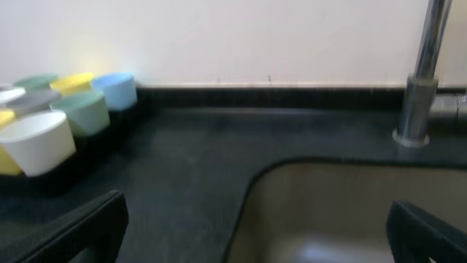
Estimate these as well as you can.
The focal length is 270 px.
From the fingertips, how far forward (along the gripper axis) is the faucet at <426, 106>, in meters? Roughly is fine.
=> About 0.25 m.
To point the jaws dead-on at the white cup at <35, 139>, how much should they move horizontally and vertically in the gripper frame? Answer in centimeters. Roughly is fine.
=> You'd move 28 cm left and 10 cm down.
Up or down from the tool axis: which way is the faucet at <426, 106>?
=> Go down.
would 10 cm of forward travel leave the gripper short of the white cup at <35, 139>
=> yes
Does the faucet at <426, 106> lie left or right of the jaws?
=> Hmm, right.
